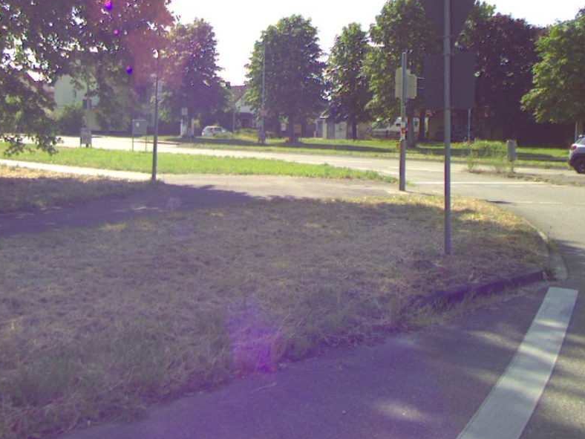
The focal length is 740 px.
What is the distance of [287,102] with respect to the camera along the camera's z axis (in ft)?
204

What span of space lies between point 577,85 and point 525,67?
17.1 meters

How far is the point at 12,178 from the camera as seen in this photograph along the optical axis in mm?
20336

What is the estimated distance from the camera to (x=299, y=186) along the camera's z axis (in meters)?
19.2

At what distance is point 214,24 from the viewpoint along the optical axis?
226ft

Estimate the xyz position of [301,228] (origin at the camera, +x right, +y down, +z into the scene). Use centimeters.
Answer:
(10, 11, 1080)

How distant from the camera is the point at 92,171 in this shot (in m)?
24.6

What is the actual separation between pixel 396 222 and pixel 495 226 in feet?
4.43

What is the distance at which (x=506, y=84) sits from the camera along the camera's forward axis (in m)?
71.0

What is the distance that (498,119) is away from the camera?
71.8 metres

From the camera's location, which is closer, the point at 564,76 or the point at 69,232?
the point at 69,232

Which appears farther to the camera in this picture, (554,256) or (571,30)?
(571,30)

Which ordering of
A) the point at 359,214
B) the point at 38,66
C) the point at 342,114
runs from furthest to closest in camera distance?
1. the point at 342,114
2. the point at 38,66
3. the point at 359,214

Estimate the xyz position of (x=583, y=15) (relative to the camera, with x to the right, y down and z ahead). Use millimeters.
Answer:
(19444, -13533, 53802)

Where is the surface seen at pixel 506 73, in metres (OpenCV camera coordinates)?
(19.37, -13.10, 72.26)

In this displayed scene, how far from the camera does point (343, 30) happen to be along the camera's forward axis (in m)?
75.8

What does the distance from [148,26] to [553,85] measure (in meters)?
42.1

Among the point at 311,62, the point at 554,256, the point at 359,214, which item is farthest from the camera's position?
the point at 311,62

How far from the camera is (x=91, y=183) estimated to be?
18.9 m

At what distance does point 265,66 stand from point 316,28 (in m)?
5.61

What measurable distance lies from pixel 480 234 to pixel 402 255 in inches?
81.9

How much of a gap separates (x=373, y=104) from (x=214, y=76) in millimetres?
16454

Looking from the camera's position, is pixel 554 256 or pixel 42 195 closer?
pixel 554 256
